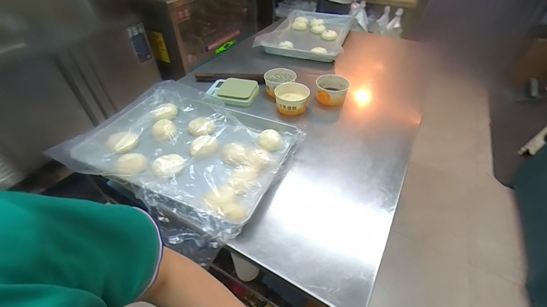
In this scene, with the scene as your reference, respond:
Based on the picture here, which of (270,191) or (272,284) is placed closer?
(270,191)

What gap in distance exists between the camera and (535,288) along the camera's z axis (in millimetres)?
1242

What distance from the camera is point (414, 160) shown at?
1.835 metres

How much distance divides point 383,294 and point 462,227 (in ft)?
2.538

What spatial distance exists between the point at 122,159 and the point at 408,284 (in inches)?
52.80

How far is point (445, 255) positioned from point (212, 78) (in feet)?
5.039

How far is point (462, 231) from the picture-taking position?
155.9 centimetres

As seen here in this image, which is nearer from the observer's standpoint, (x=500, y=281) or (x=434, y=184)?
(x=500, y=281)

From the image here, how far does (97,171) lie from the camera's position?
69.5 cm

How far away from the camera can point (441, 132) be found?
2.066 m

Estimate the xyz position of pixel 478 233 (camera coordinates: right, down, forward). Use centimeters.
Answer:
(122.6, 48.0, 154.8)

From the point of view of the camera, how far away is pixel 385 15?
227.7 centimetres

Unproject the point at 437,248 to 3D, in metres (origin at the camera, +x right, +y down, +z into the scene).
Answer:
(0.913, 0.528, 1.441)

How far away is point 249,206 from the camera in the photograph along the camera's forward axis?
24.27 inches

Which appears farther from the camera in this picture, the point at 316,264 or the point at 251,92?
the point at 251,92

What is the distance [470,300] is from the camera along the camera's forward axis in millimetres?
1256

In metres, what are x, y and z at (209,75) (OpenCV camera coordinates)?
(-0.296, -0.359, 1.195)

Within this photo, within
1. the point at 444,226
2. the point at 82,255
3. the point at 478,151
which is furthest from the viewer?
the point at 478,151

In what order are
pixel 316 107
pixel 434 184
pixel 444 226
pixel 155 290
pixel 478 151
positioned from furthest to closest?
pixel 478 151 > pixel 434 184 > pixel 444 226 > pixel 316 107 > pixel 155 290

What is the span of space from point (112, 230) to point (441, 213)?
72.75 inches

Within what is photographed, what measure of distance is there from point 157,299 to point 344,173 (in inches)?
22.50

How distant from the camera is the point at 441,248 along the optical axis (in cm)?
145.0

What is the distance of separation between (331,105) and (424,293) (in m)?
1.012
